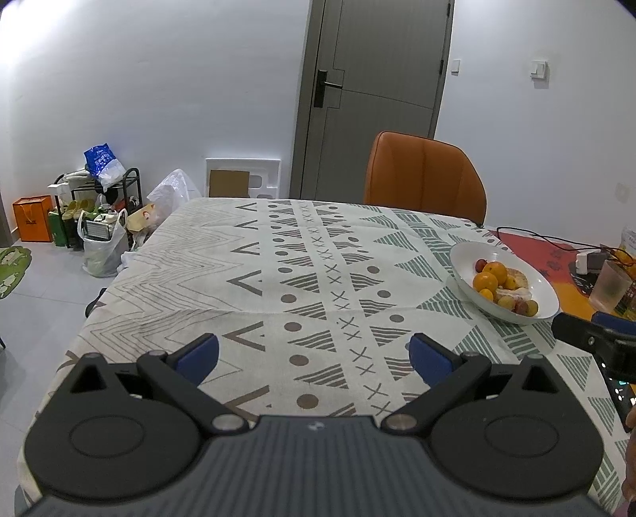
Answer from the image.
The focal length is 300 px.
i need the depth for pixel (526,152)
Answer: ~37.8 inches
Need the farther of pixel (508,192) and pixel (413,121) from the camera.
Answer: pixel (413,121)
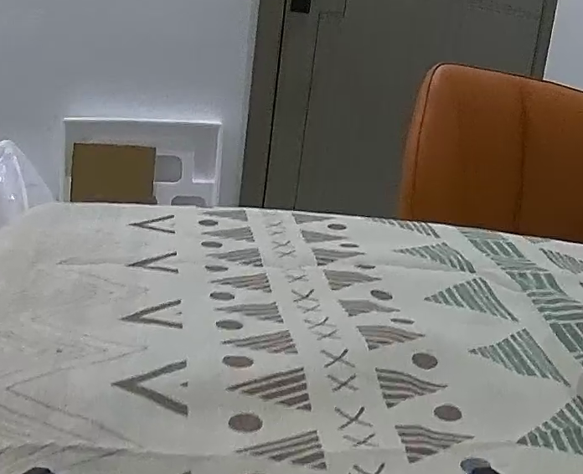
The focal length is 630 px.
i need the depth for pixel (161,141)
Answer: ~69.4 inches
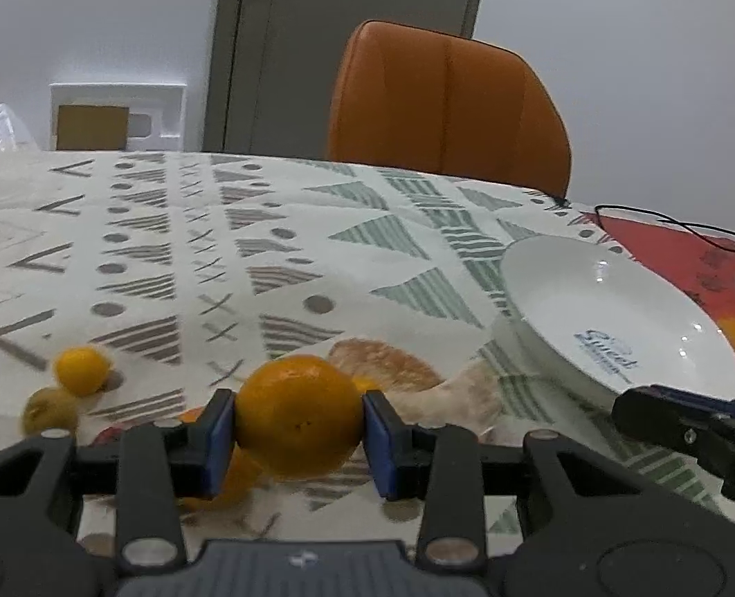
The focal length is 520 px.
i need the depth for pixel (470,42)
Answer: ~33.1 inches
